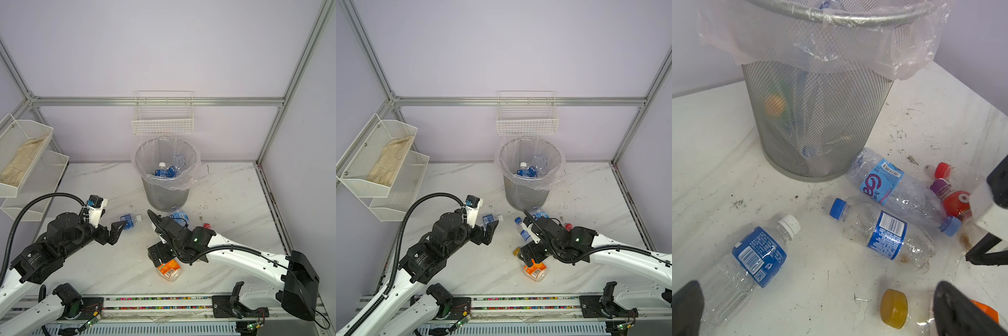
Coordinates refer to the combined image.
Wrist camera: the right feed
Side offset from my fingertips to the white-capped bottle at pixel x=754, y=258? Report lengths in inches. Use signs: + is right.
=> -3.2
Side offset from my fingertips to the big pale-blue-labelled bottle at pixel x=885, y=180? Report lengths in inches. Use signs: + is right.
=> +4.4
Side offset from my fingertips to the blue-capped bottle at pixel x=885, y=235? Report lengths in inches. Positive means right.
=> +3.8
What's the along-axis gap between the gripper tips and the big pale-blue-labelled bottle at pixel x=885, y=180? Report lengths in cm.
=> 27.1
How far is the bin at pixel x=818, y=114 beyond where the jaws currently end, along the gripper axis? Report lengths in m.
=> 0.230
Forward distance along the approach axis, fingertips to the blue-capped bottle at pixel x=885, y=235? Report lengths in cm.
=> 18.9
